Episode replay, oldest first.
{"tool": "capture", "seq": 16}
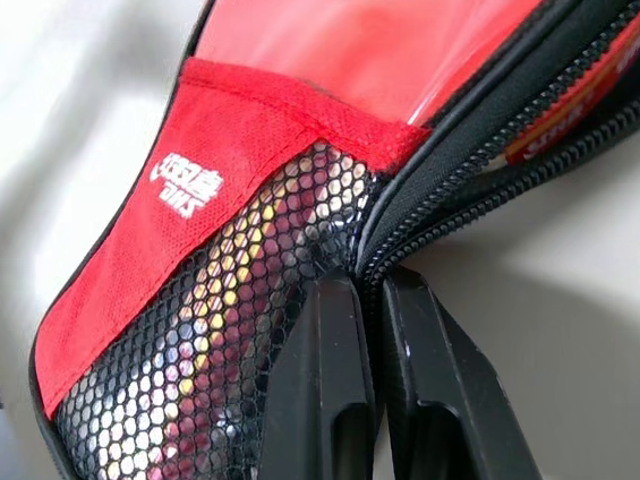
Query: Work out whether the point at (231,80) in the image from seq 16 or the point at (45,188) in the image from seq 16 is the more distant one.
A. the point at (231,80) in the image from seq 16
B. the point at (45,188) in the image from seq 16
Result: B
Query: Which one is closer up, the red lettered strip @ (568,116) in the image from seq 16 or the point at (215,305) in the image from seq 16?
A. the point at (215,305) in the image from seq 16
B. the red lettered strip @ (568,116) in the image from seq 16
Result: B
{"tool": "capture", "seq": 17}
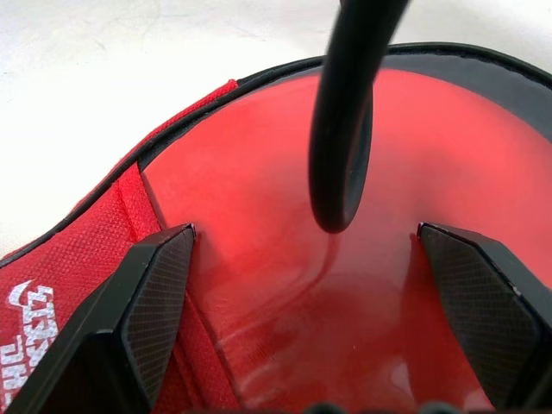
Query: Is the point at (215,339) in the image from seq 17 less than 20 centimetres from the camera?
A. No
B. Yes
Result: B
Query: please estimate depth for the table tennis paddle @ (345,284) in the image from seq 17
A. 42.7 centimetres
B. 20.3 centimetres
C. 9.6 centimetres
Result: C
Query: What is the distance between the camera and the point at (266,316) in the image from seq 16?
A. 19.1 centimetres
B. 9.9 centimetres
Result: B
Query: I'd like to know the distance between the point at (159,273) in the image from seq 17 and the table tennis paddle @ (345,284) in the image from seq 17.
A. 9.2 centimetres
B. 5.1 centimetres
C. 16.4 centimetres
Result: B
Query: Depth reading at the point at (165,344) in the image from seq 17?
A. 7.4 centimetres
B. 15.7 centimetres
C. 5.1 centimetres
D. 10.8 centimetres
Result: A
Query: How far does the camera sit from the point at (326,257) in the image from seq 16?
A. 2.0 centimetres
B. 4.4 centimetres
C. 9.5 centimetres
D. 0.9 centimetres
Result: C
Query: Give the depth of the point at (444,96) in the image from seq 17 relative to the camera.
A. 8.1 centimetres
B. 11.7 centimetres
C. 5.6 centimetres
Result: B
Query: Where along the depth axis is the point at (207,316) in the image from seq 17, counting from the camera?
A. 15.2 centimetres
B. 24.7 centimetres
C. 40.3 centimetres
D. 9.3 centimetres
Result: D
